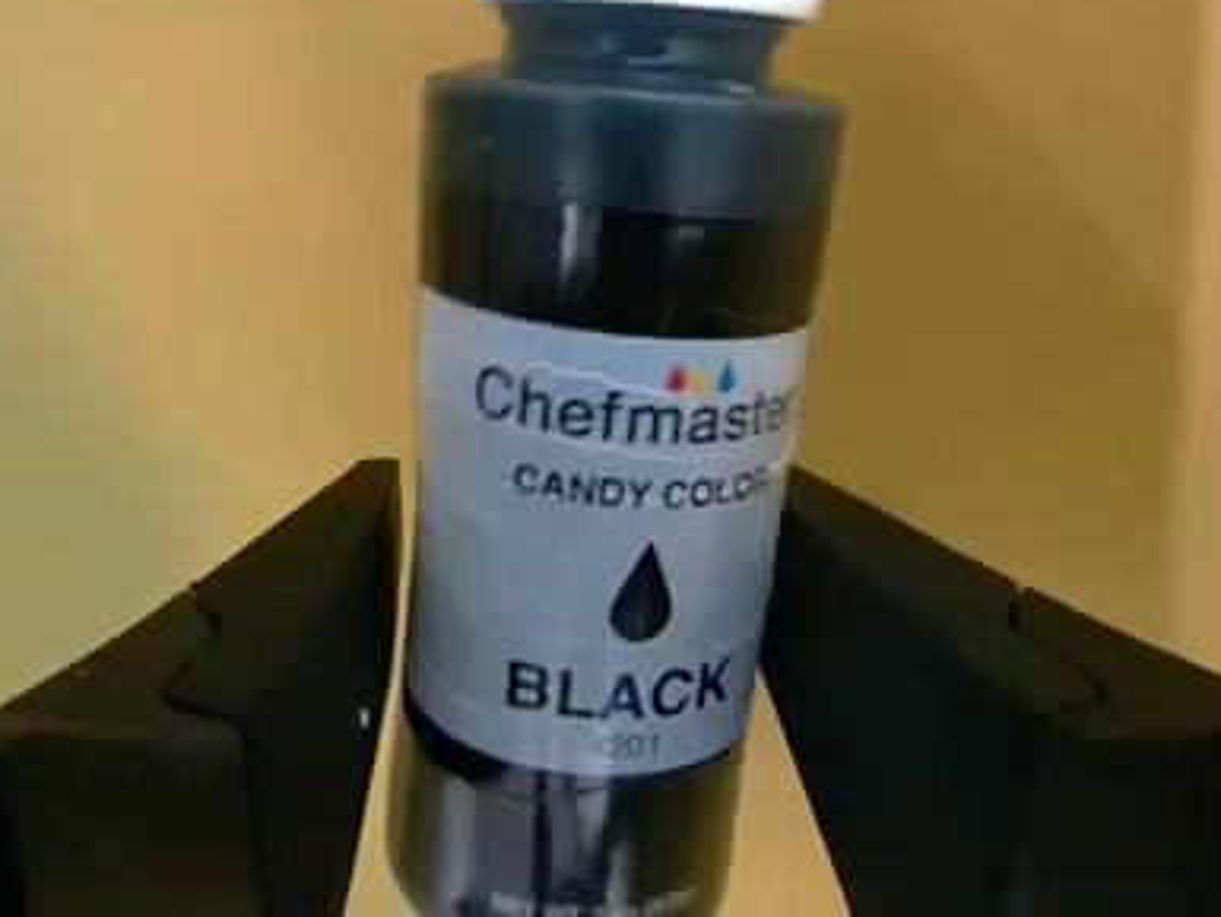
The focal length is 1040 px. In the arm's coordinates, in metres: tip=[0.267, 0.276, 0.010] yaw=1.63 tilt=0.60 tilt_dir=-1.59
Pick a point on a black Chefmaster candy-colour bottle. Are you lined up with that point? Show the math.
Black Chefmaster candy-colour bottle: at (613, 410)
Going straight down, the gripper lands at: (599, 524)
Gap right in the image ~ 0.012 m
Gap up in the image ~ 0.023 m
Image right, in the arm's axes = (cos(yaw), sin(yaw)) = (cos(1.63), sin(1.63)) = (-0.059, 0.998)
Image up, in the arm's axes = (-sin(yaw), cos(yaw)) = (-0.998, -0.059)
Move = gap right * image right + gap up * image up = 0.012 * (-0.059, 0.998) + 0.023 * (-0.998, -0.059) = (-0.024, 0.011) m
Target = tip + move = (0.267, 0.276) + (-0.024, 0.011) = (0.243, 0.287) m
Distance to move = sqrt((-0.024)**2 + 0.011**2) = 0.026 m
Lined up (within 0.02 m)? 0.026 >= 0.02, so no
